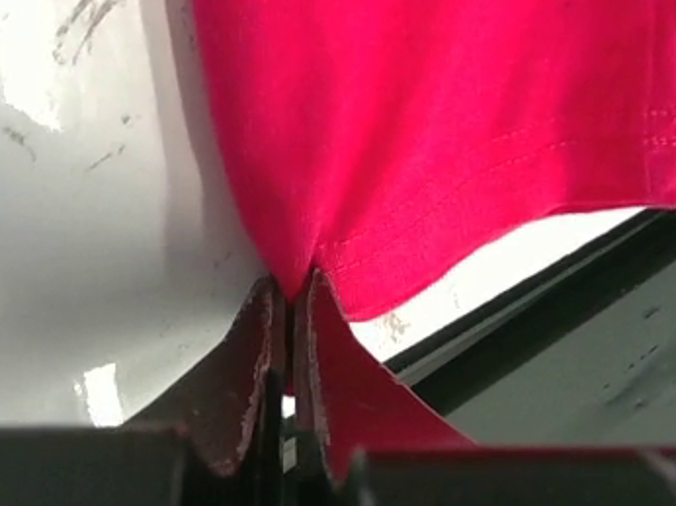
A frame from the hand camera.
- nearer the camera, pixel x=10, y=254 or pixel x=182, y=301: pixel x=10, y=254
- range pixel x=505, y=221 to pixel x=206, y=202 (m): 0.080
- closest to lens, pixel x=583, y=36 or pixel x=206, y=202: pixel x=206, y=202
